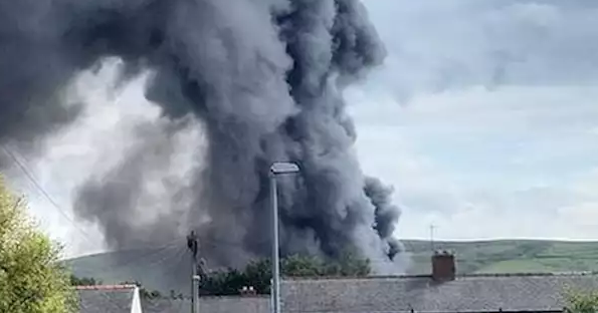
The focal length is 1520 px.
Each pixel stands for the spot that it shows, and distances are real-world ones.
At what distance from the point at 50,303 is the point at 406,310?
2944 centimetres

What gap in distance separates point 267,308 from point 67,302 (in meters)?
28.0

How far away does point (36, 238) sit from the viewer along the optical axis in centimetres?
4401

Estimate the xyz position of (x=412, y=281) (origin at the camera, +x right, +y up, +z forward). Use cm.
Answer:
(536, -593, 7291)

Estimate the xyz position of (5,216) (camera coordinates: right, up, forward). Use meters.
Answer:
(-8.59, -1.76, 44.12)

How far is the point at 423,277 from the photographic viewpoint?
73513 mm

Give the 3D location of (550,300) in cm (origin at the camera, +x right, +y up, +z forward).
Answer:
(1138, -655, 7037)

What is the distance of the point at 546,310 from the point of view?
69.7 m

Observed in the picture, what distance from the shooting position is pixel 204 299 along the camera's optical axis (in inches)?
2986

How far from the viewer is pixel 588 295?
60091 mm

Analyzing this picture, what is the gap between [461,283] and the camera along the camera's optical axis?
7201cm

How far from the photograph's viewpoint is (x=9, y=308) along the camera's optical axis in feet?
141

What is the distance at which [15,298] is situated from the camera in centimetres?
4318

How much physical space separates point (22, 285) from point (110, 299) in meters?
26.6

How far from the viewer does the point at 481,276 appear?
73.1 metres
